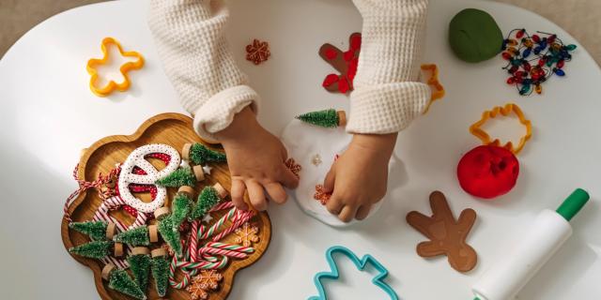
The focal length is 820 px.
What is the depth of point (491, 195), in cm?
90.0
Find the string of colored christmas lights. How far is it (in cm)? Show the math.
Location: (534, 59)
Endpoints: (503, 68), (576, 46)
Span in the image = √((576 - 503)² + (68 - 46)²) = 76 px
Physical span ≈ 8.8 cm
Distance = focal length · physical span / span in the image = 820 · 8.8 / 76 = 94.9 cm
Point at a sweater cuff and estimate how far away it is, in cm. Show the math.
Location: (386, 107)
Endpoints: (349, 118), (430, 92)
Span in the image = √((430 - 349)² + (118 - 92)²) = 85 px
Physical span ≈ 8.8 cm
Distance = focal length · physical span / span in the image = 820 · 8.8 / 85 = 84.9 cm
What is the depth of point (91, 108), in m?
0.918
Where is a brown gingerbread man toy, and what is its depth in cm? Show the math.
Location: (445, 233)
Endpoints: (430, 194), (471, 268)
Span in the image = √((471 - 430)² + (268 - 194)²) = 85 px
Physical span ≈ 9.3 cm
Distance = focal length · physical span / span in the image = 820 · 9.3 / 85 = 89.7 cm
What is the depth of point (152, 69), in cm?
92.8
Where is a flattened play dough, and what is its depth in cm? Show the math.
Location: (315, 172)
Endpoints: (306, 123), (331, 225)
Span in the image = √((331 - 306)² + (225 - 123)²) = 105 px
Physical span ≈ 11.7 cm
Distance = focal length · physical span / span in the image = 820 · 11.7 / 105 = 91.4 cm
